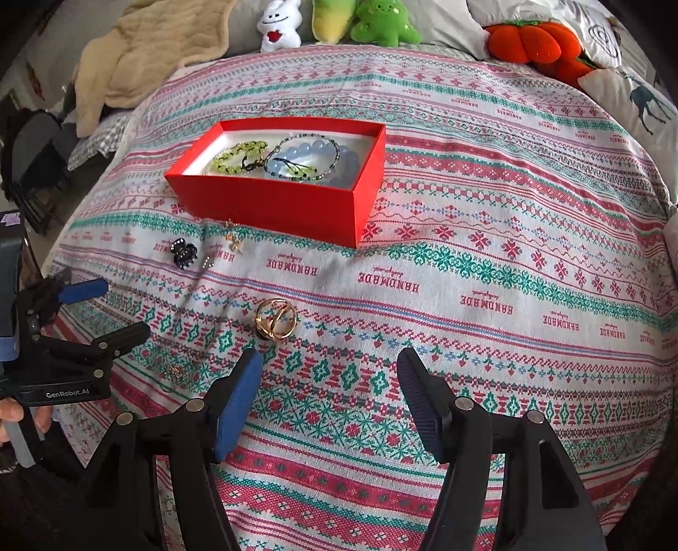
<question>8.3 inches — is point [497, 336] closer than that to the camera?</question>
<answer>Yes</answer>
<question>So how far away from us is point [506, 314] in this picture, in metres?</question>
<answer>0.150 metres</answer>
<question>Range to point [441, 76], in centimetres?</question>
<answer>28.1 centimetres</answer>
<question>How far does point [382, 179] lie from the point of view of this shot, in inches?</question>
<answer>8.9 inches</answer>
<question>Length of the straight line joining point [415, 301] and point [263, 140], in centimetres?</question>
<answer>20.1 centimetres</answer>
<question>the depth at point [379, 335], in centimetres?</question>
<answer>16.1 centimetres</answer>
